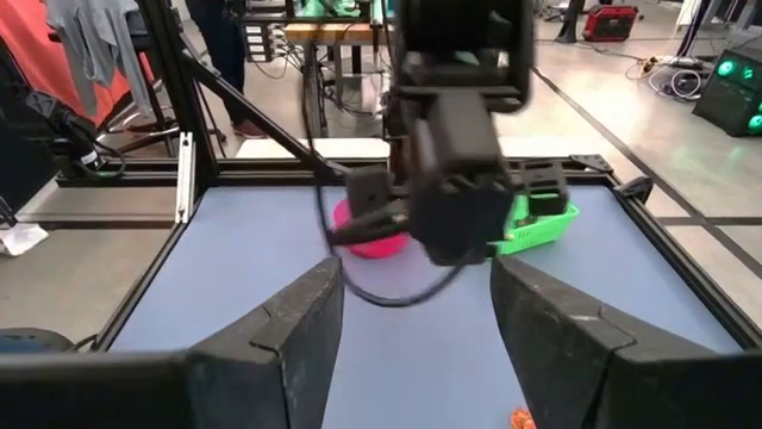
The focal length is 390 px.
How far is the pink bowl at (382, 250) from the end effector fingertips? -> Distance is 43.5 centimeters.
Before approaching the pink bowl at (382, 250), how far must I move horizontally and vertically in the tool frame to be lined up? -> It's 0.6 centimeters left and 18.5 centimeters down.
